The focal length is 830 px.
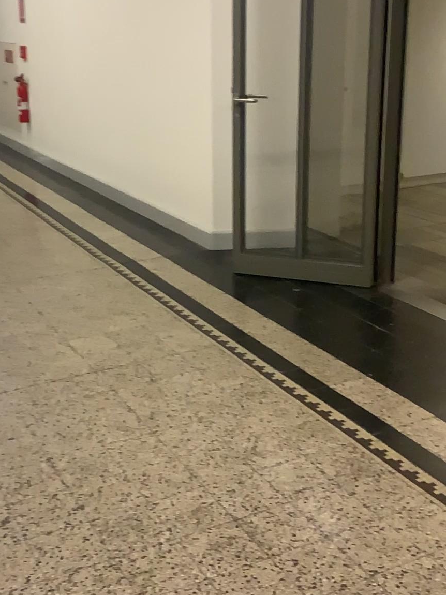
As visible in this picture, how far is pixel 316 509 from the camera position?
269 centimetres

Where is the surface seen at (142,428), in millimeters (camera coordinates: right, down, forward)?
(-305, 487, 3163)

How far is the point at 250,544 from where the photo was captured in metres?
2.51

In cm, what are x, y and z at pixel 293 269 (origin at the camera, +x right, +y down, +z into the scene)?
(41, -17, 491)

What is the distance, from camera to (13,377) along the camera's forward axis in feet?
11.7

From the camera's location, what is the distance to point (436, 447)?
3045 mm

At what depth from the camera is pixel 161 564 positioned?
242 cm

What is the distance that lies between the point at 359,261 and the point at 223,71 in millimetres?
1341

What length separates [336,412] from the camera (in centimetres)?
330

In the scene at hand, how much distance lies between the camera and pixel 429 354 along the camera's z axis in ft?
12.6

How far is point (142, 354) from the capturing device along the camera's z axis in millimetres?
3801

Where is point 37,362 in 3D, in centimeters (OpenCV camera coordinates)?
(-83, 29, 371)

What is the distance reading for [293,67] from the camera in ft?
14.6
